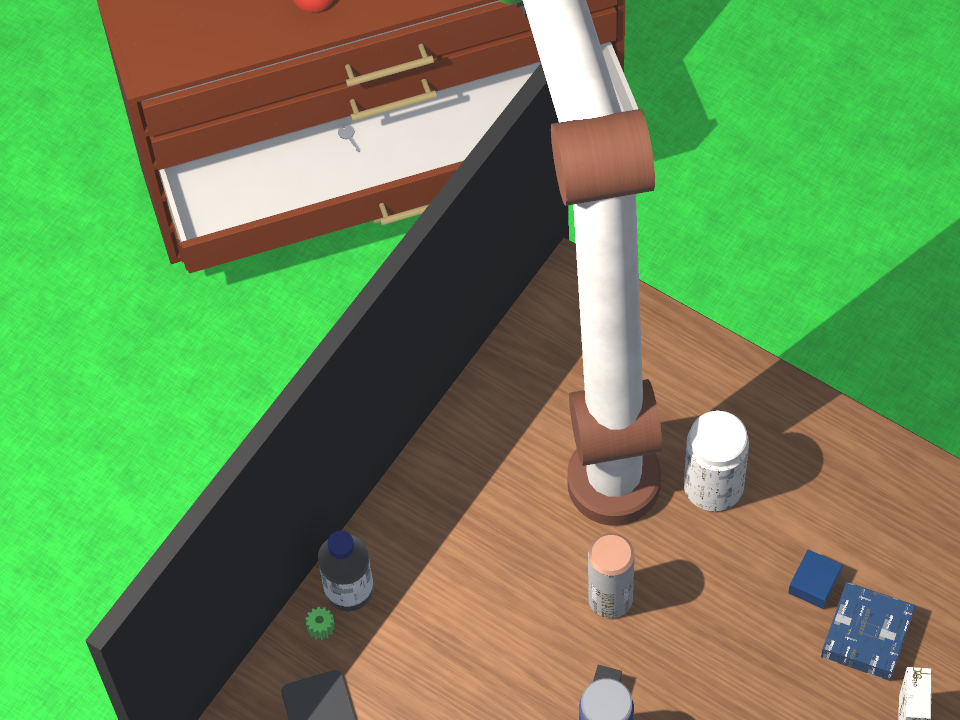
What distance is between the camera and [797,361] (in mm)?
4449

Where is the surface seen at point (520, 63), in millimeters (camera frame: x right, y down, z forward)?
(64, -467, 4363)

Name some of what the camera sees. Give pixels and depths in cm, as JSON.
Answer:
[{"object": "box", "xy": [916, 694], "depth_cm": 311.5}, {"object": "block", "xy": [815, 579], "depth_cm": 325.6}]

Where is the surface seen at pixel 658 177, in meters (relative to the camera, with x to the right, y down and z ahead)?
(0.298, -0.304, 4.621)

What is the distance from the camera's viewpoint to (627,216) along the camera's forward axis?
9.509 feet

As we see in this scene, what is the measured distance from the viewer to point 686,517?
333.0 centimetres

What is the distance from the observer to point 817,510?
3.328m

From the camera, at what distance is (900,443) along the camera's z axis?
3.367 meters

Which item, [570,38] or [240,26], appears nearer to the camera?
[570,38]

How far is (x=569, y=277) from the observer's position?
11.455ft

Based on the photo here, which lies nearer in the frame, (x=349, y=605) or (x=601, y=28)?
(x=349, y=605)

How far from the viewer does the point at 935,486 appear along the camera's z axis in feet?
10.951

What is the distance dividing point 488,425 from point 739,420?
33.4cm

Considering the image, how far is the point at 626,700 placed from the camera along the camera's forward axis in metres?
3.085

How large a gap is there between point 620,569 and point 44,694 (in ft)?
4.511

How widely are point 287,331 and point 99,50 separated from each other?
2.153ft

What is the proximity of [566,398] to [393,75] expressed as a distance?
102.7 centimetres

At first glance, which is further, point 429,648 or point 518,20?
point 518,20
